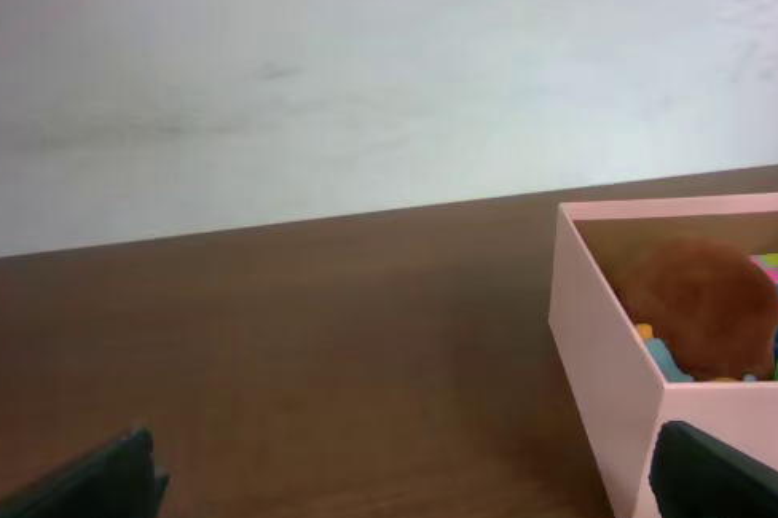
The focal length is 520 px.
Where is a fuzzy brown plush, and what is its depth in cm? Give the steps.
Location: (694, 290)
Opposite edges: (652, 250), (774, 371)
Size in pixels = sqrt((774 - 652)^2 + (371 - 250)^2) = 172 px
Real size ≈ 10.3 cm
Distance from the camera = focal length * real size / size in pixels = 520 * 10.3 / 172 = 31.1 cm
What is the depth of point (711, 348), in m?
0.316
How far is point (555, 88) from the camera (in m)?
0.596
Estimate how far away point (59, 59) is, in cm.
51.0
